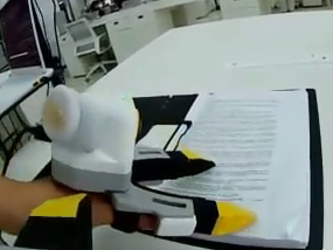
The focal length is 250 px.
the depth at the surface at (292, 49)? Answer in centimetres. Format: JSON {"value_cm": 56.9}
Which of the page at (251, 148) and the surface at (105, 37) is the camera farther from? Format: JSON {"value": "surface at (105, 37)"}
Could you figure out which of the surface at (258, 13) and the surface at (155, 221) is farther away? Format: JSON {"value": "surface at (258, 13)"}
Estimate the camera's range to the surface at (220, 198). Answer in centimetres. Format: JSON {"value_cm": 26.6}
